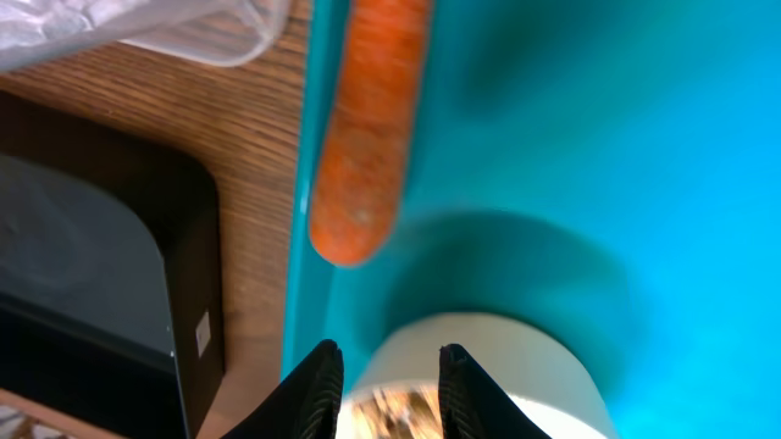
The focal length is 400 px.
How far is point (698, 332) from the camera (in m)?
0.14
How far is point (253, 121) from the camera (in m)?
0.15
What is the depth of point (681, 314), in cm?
14.0
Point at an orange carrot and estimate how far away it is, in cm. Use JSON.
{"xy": [366, 134], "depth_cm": 11.0}
